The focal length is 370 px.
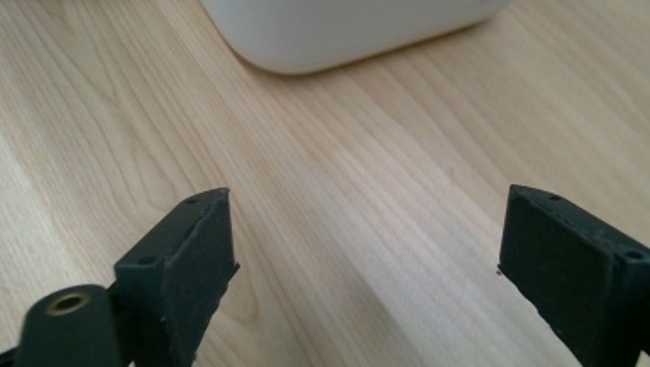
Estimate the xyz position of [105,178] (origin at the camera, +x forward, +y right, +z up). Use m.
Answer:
(0.138, -0.081, 0.002)

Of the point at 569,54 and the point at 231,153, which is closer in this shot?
the point at 231,153

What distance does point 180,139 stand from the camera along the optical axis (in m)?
0.150

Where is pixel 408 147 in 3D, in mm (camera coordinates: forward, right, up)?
(166, 38, 16)

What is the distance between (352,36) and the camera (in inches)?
6.26

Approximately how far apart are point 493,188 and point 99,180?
0.162m

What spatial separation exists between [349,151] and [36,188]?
117 mm

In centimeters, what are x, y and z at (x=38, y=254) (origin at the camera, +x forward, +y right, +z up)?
(12.4, -9.5, -2.4)

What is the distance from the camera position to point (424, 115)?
0.175 m

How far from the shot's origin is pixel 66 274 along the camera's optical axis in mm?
123

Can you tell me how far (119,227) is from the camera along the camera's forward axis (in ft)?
0.432

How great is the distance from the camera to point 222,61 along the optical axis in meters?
0.169

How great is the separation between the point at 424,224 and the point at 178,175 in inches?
3.92

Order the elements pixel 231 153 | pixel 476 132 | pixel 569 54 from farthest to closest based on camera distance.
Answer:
pixel 569 54
pixel 476 132
pixel 231 153

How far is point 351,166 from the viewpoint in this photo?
0.514 feet

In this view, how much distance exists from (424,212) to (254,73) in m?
0.098

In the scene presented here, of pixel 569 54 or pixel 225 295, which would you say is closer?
pixel 225 295

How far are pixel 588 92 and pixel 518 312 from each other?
0.456 feet

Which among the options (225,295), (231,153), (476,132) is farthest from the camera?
(476,132)

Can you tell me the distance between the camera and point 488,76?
193mm

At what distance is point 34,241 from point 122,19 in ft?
0.343

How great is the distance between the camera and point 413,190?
0.515 ft

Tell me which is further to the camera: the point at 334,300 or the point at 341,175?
the point at 341,175
